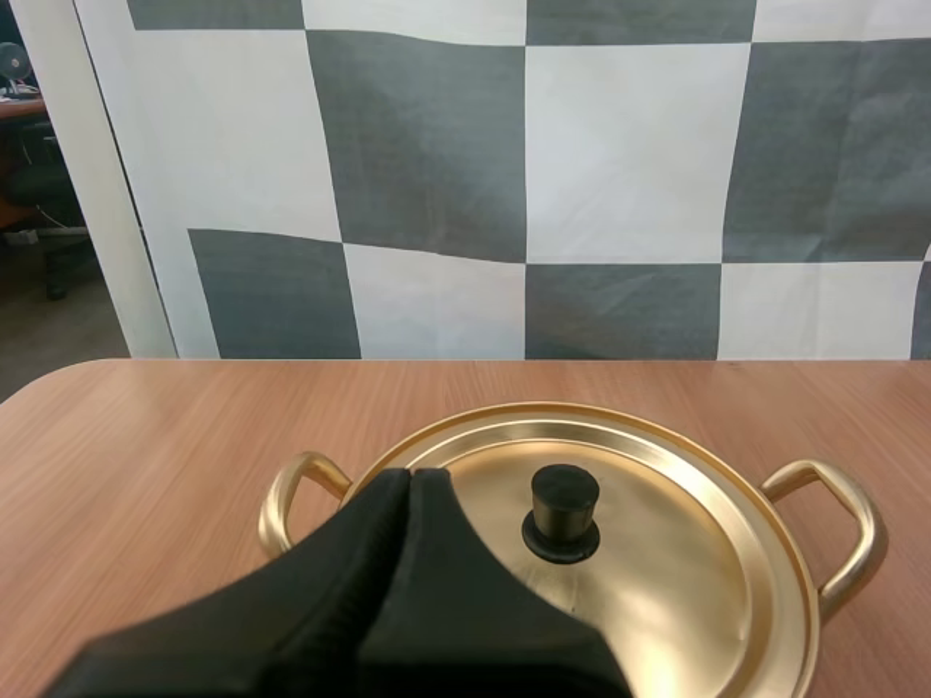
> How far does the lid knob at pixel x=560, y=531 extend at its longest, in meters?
close to 0.033 m
